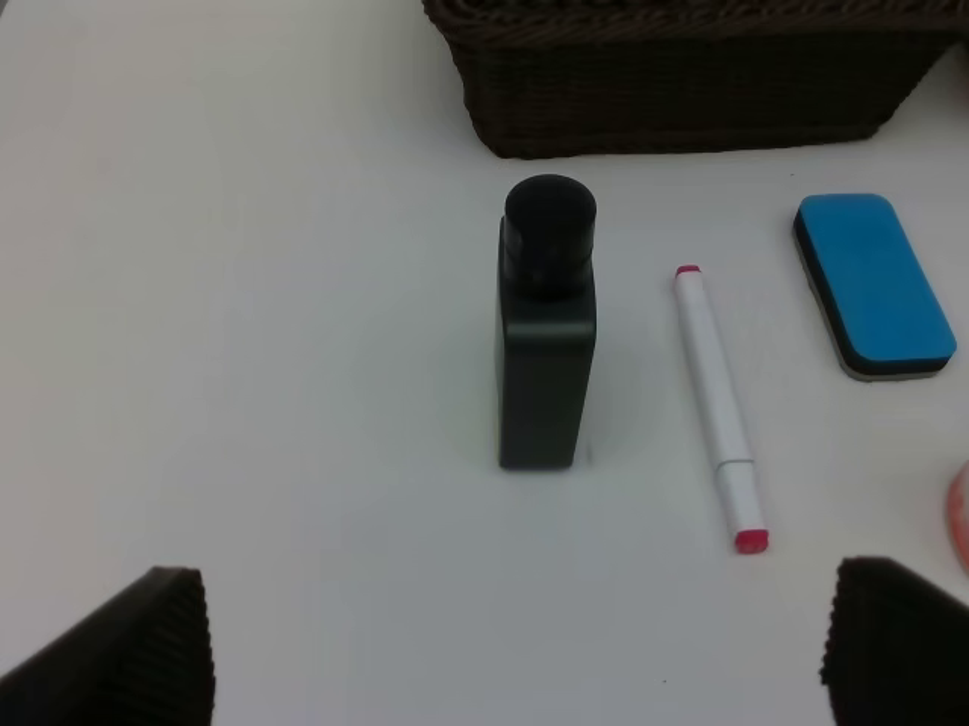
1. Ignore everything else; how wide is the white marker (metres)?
0.017
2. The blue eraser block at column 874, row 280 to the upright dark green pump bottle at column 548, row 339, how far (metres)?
0.217
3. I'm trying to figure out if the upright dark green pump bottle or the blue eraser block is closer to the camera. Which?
upright dark green pump bottle
